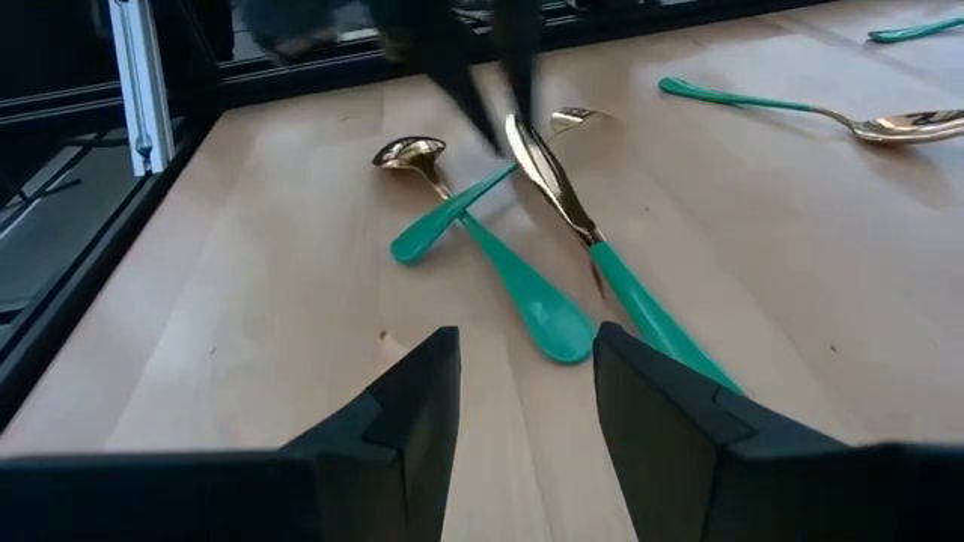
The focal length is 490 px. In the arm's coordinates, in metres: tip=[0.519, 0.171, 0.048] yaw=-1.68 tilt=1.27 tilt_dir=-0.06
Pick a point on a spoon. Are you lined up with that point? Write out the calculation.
Spoon: pixel (454, 213)
Where the gripper would land if lowered straight down: (546, 484)
Offset right in the image ≈ -0.030 m
Offset up in the image ≈ 0.134 m
Image right, in the arm's axes = (cos(yaw), sin(yaw)) = (cos(-1.68), sin(-1.68)) = (-0.109, -0.994)
Image up, in the arm's axes = (-sin(yaw), cos(yaw)) = (0.994, -0.109)
Move = offset right × image right + offset up × image up = -0.030 × (-0.109, -0.994) + 0.134 × (0.994, -0.109) = (0.136, 0.015) m
Goal = tip + move = (0.519, 0.171) + (0.136, 0.015) = (0.655, 0.186) m
Distance to move = √(0.136² + 0.015²) = 0.137 m
Lined up (within 0.02 m)? 0.137 ≥ 0.02, so no
